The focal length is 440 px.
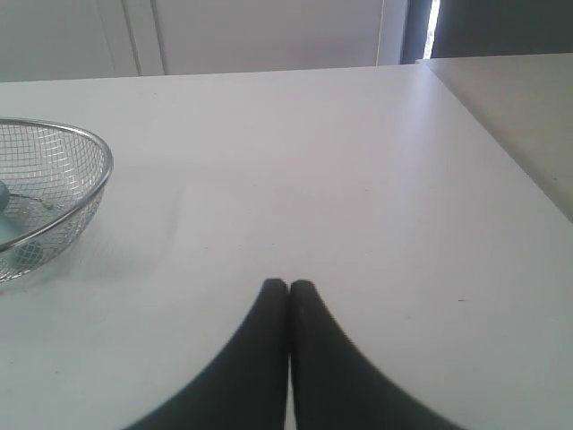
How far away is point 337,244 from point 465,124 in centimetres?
27.0

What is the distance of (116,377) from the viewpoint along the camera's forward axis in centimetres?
28.2

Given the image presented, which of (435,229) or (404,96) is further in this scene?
(404,96)

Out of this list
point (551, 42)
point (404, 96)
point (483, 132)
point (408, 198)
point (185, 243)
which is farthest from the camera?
point (551, 42)

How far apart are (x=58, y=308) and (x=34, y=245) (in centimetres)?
5.1

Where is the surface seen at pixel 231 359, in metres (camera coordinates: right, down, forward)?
(-0.010, 0.029, 0.079)

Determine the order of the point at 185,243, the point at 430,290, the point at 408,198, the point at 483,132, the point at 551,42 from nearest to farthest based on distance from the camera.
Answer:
the point at 430,290 < the point at 185,243 < the point at 408,198 < the point at 483,132 < the point at 551,42

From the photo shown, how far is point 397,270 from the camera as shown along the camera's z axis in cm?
34.7

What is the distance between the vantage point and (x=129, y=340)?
303 millimetres

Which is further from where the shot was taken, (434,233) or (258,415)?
(434,233)

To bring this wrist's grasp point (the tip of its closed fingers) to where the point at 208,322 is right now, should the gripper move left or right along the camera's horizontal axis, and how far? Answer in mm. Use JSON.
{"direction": "left", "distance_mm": 54}

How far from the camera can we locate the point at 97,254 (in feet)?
1.223

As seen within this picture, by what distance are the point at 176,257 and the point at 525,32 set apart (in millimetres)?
748

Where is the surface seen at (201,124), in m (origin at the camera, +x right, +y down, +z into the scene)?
(-0.106, -0.090, 0.558)

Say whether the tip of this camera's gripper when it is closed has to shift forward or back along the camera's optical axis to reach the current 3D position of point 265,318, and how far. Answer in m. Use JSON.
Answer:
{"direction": "back", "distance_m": 0.026}

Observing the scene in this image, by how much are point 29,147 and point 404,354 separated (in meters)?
0.395

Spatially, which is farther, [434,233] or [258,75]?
[258,75]

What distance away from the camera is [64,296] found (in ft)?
1.104

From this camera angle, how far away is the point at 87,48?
774mm

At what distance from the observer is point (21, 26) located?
0.746m

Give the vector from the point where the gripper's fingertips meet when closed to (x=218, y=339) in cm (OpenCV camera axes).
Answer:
(-4.5, 6.5, 18.2)

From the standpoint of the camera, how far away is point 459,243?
37.1 centimetres

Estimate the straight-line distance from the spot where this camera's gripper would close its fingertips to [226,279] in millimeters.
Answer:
233

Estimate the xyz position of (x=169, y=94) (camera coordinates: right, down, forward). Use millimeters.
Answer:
(-166, -146, 636)

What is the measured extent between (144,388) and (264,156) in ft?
0.916

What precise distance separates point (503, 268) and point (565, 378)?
0.093m

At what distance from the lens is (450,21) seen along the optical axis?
784mm
